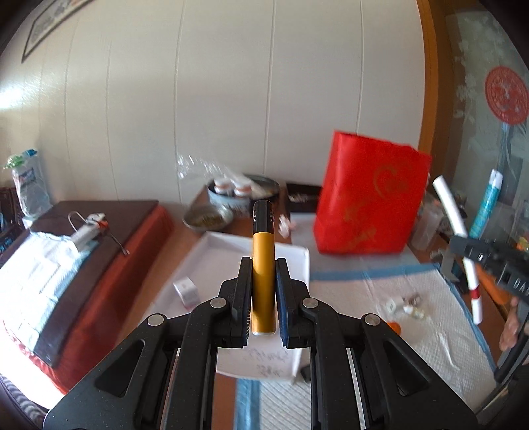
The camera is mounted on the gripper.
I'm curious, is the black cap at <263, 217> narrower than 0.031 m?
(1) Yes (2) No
1
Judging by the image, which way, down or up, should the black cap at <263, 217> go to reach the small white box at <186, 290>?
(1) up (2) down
2
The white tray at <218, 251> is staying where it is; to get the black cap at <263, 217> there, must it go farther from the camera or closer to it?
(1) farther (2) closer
1
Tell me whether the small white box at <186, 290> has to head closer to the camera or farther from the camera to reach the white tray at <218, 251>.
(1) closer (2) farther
2
